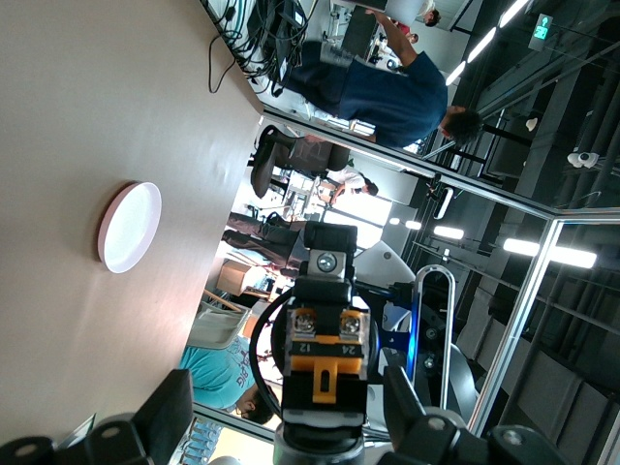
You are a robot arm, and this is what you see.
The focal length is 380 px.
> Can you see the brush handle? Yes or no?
No.
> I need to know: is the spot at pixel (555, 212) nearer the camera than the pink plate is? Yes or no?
No.
